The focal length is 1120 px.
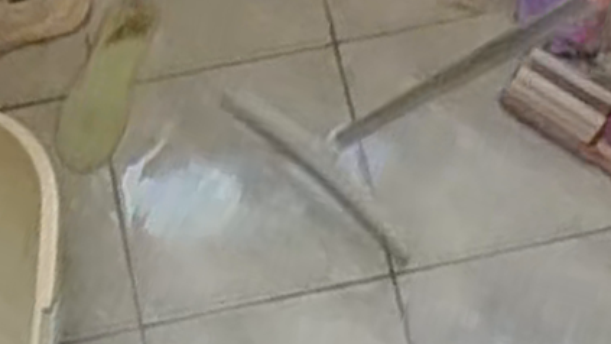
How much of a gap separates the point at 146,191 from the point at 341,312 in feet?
0.88

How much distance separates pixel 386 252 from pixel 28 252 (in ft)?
1.34

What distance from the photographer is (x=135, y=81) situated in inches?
52.38

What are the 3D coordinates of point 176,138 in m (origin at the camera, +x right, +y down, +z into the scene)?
(-0.151, -0.040, 1.311)

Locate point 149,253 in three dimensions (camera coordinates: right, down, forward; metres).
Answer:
(-0.181, 0.095, 1.285)

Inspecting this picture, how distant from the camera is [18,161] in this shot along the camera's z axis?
1216mm

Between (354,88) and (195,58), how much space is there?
0.640 ft

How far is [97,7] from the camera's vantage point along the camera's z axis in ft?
4.35

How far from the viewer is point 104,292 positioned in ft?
4.12

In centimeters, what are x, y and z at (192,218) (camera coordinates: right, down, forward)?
(-13.1, 5.5, 129.5)

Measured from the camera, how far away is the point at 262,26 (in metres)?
1.37

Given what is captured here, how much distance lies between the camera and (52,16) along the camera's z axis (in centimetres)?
130.4

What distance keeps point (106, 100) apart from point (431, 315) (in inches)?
17.99

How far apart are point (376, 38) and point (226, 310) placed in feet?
1.25

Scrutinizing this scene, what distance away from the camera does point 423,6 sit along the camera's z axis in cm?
138.0

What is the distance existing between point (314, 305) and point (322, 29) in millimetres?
341

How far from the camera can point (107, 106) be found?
1.32 m

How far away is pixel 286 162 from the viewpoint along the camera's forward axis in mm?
1299
